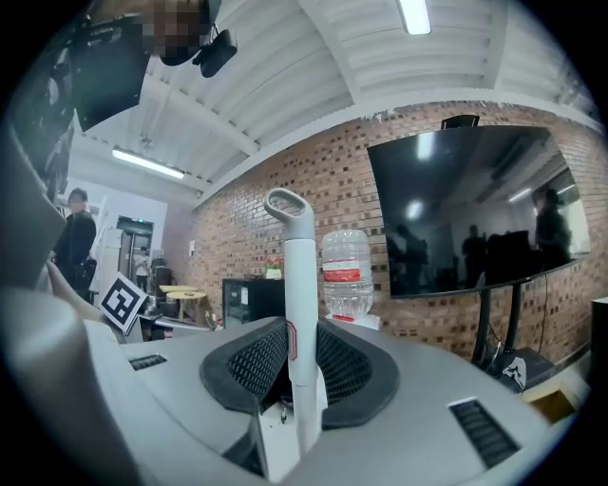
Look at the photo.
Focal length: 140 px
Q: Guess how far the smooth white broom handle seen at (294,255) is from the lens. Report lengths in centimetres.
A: 9.9 centimetres.
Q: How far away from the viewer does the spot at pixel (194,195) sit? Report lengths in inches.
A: 108.7 inches.
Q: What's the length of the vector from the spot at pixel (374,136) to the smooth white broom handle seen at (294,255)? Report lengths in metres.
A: 1.447 metres.
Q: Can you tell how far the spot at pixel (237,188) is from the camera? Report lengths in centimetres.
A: 194.6 centimetres.
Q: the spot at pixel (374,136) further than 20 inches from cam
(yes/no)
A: Yes.
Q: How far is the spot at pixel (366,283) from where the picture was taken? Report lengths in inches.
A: 24.9 inches.
